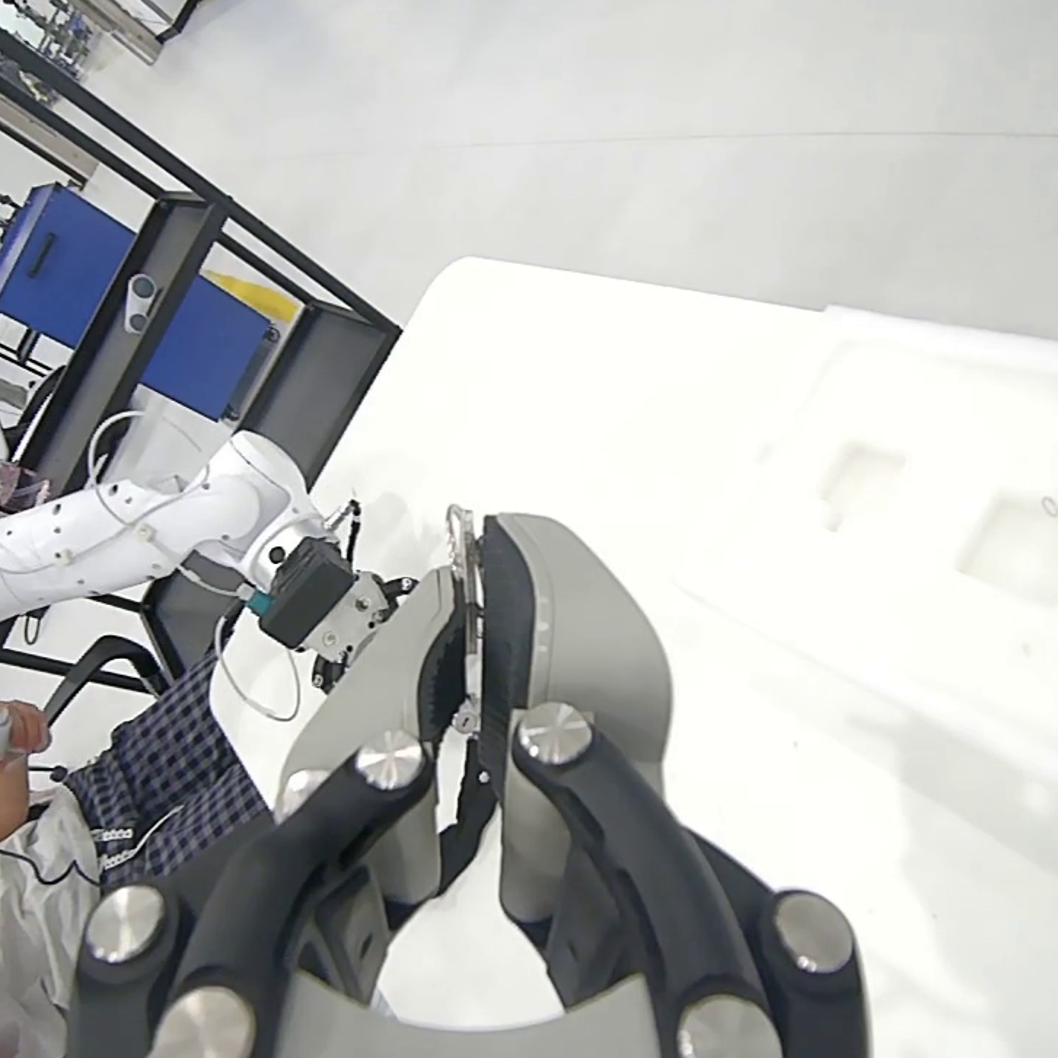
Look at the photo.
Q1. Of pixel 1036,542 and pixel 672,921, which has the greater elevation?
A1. Pixel 672,921.

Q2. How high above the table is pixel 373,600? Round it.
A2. About 0.09 meters.

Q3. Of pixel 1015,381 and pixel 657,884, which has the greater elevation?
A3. Pixel 657,884.

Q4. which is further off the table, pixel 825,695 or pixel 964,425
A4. Pixel 964,425.

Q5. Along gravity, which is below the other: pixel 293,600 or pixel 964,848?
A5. Pixel 964,848.

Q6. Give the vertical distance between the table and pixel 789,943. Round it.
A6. About 0.36 meters.

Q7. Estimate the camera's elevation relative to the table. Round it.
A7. About 0.44 meters.

